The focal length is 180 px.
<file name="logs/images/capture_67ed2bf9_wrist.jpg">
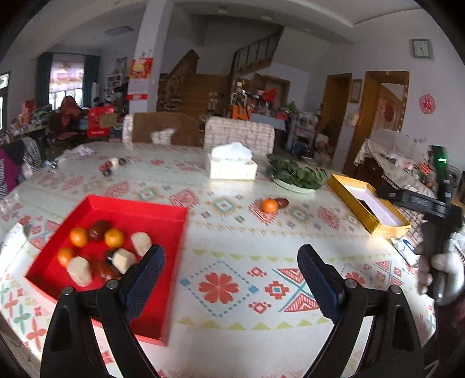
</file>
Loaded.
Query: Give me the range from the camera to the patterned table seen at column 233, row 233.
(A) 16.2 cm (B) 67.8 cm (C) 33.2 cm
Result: (C) 33.2 cm
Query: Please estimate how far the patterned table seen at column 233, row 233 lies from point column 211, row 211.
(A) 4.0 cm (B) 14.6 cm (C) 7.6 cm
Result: (C) 7.6 cm
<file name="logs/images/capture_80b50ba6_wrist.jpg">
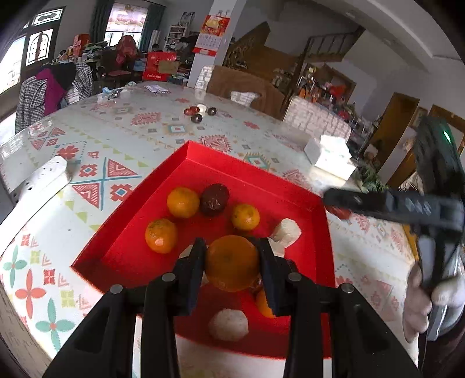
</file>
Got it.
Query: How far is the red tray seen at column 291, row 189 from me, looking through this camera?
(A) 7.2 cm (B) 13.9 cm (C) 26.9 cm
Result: (C) 26.9 cm
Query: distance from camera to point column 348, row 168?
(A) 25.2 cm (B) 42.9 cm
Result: (B) 42.9 cm
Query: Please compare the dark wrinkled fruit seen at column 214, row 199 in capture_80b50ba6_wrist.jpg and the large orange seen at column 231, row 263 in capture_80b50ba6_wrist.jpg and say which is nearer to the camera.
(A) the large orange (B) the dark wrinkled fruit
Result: (A) the large orange
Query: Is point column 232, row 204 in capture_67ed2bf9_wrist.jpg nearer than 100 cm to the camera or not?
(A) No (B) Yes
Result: (B) Yes
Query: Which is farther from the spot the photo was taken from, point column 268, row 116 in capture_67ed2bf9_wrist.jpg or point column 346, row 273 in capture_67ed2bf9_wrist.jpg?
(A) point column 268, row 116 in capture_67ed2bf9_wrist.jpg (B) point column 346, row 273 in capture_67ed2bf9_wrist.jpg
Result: (A) point column 268, row 116 in capture_67ed2bf9_wrist.jpg
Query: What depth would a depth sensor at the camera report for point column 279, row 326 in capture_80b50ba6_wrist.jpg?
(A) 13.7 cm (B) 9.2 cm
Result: (A) 13.7 cm
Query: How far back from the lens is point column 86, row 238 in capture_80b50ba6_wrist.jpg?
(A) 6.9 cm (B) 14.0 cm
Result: (B) 14.0 cm
